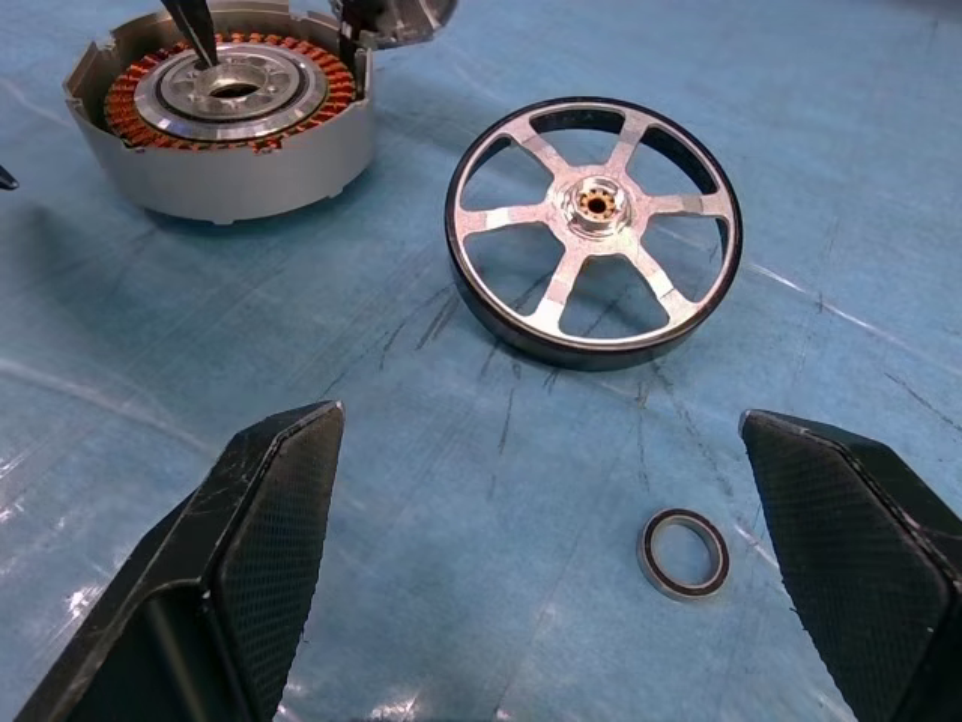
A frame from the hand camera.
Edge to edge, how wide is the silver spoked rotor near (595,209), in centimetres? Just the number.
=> 8.4
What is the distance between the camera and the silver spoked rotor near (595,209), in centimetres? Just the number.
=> 16.9
